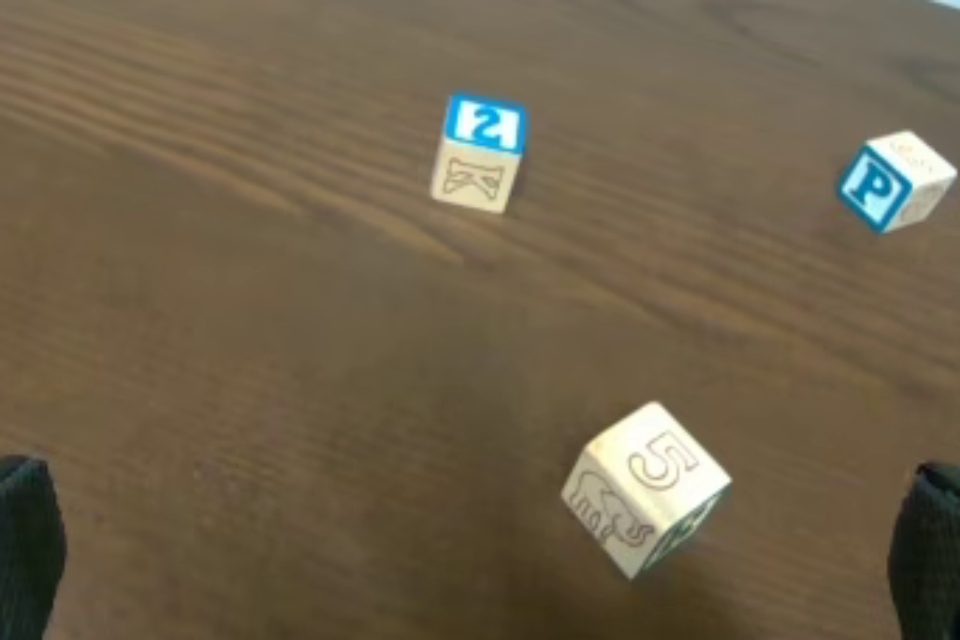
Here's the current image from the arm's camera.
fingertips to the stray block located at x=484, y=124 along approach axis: 24.1 centimetres
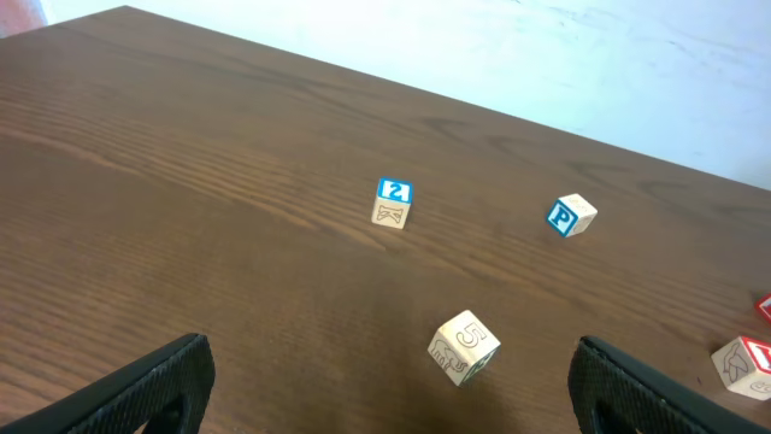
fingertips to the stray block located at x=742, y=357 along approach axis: 13.9 centimetres
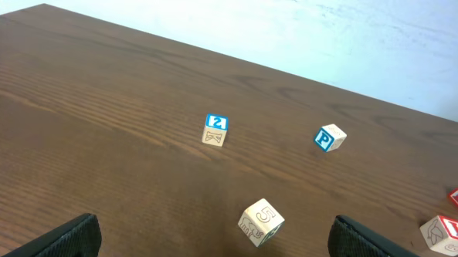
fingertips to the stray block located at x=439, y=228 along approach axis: 13.9 centimetres
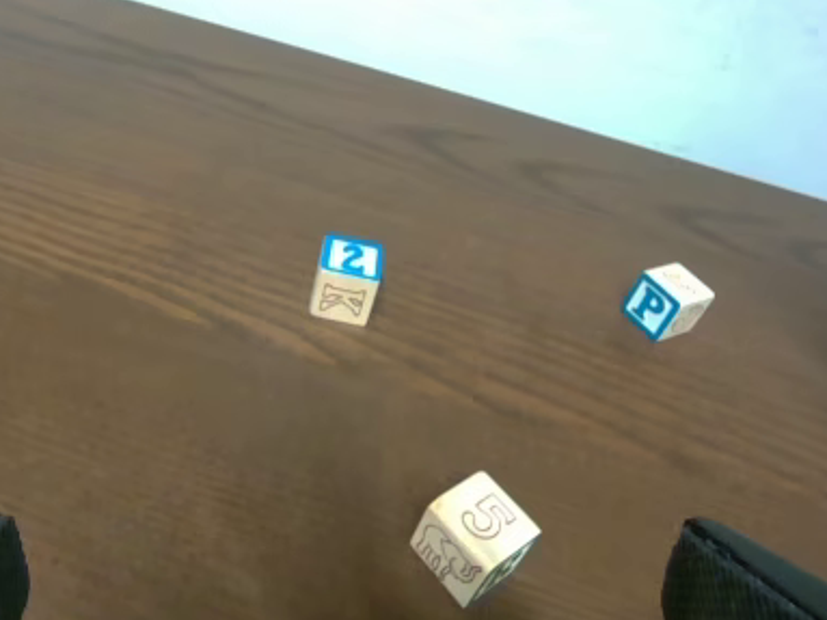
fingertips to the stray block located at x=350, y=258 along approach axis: 24.0 centimetres
